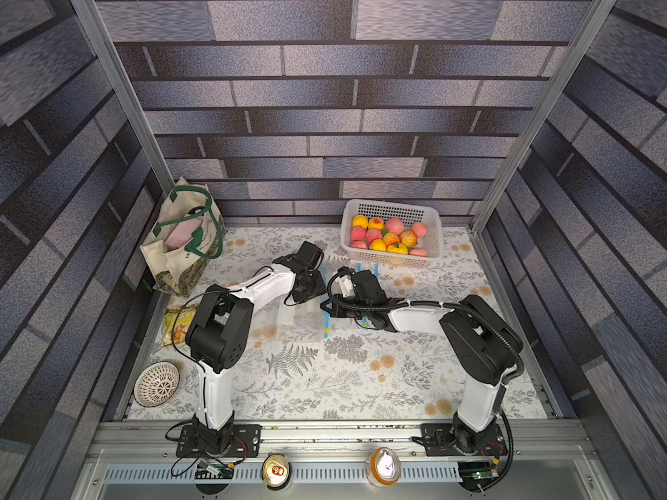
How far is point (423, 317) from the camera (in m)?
0.604
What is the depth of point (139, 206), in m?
0.951
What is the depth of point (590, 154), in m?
0.745
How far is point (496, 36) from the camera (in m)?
0.775
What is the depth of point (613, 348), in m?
0.692
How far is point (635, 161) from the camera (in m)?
0.636
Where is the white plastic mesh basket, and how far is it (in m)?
(374, 232), 1.127 m
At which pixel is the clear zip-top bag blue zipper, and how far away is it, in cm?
(309, 313), 97.7 cm
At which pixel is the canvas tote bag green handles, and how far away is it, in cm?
(189, 236), 91.7 cm
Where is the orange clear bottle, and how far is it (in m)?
(384, 466), 0.624 m
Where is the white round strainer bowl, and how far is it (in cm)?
(156, 383), 83.1 cm
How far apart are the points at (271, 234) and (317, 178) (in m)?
0.290
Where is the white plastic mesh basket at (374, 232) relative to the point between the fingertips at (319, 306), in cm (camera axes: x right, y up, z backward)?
20.7, 24.1, -19.5
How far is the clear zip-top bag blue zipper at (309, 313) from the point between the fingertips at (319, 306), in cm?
6.2
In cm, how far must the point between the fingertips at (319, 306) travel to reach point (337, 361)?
16.8
